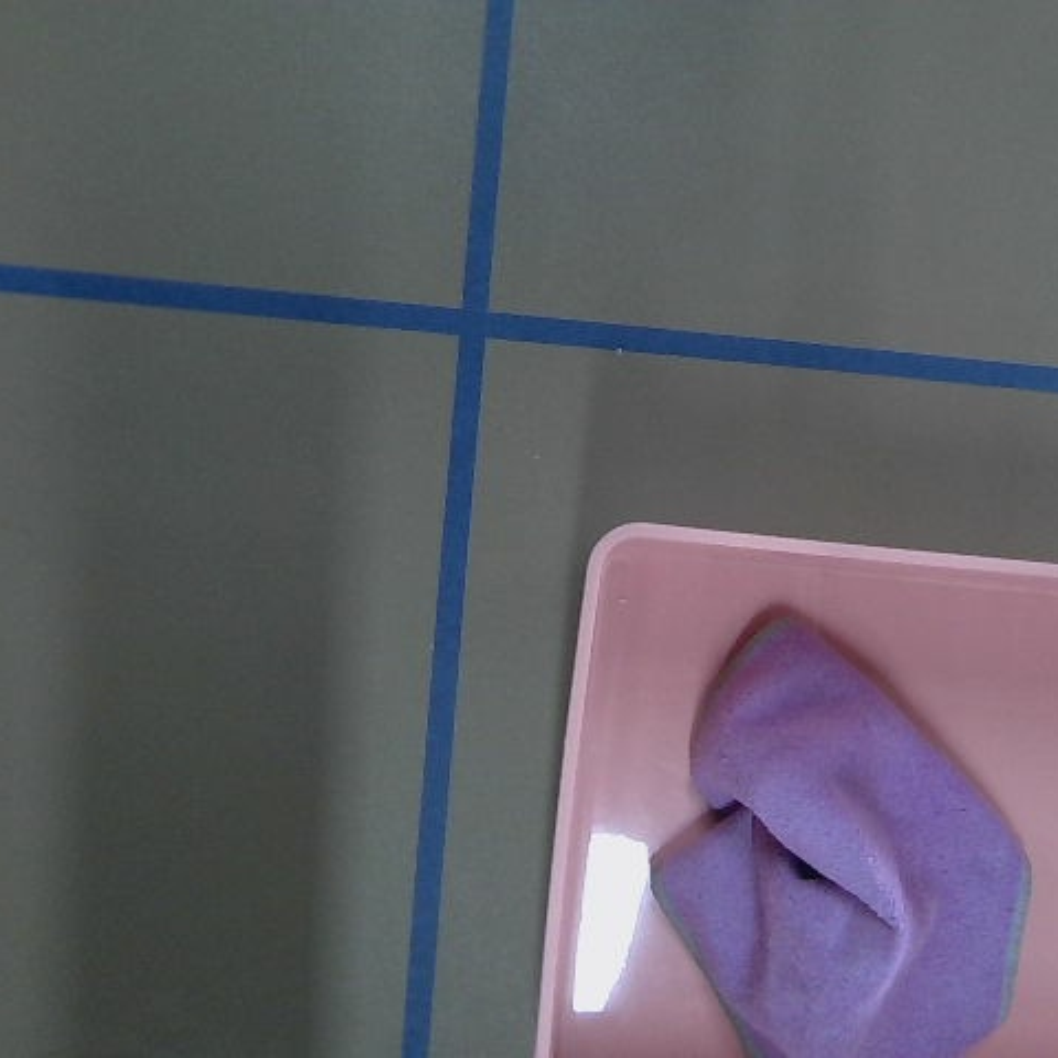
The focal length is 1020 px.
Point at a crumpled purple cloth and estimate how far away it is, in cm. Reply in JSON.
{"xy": [847, 860], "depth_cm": 33.8}
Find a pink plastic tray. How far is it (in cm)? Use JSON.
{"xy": [624, 750], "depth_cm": 39.6}
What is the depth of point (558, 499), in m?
0.394
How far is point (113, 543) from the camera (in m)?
0.376
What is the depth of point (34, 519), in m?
0.373
